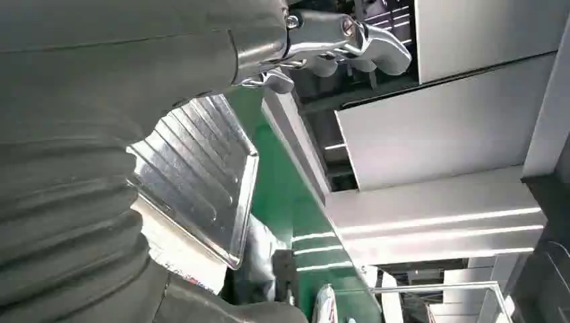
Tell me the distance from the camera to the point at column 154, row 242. ~10 in
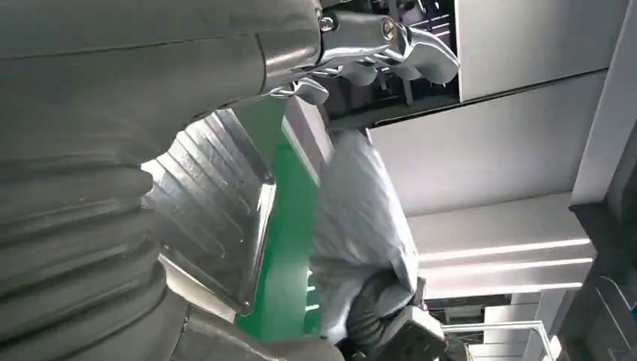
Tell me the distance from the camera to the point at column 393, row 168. ~105 in
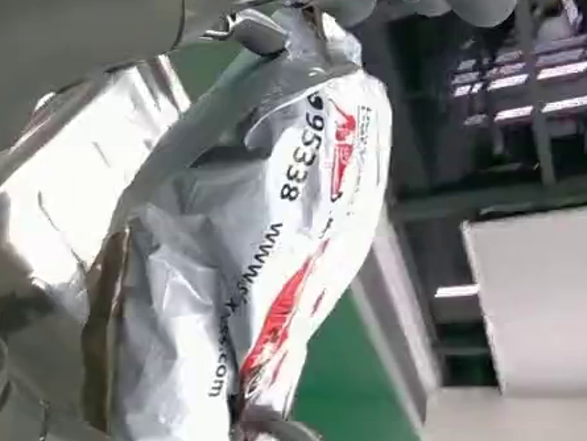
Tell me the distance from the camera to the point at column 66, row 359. ~10 in
